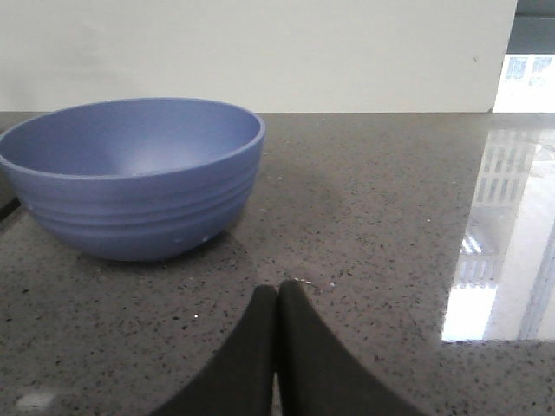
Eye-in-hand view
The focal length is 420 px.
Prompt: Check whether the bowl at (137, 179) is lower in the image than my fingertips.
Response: No.

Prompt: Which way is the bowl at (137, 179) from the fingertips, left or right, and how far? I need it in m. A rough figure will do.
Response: 0.06 metres left.

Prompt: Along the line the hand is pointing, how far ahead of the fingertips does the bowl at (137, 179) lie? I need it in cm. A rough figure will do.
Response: 8 centimetres.

